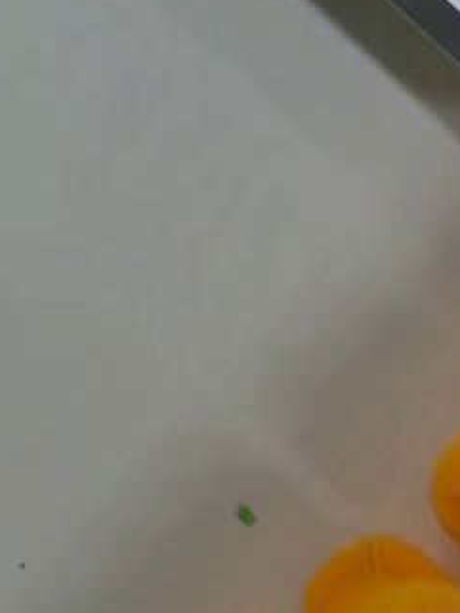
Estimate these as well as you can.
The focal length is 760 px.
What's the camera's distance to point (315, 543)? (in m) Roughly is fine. roughly 0.27 m
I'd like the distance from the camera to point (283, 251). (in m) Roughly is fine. roughly 0.26 m
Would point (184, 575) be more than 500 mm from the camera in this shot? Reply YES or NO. NO
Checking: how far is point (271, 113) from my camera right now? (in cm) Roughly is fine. roughly 27 cm
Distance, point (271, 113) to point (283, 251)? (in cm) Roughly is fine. roughly 5 cm
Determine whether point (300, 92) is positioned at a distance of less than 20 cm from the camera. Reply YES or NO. NO
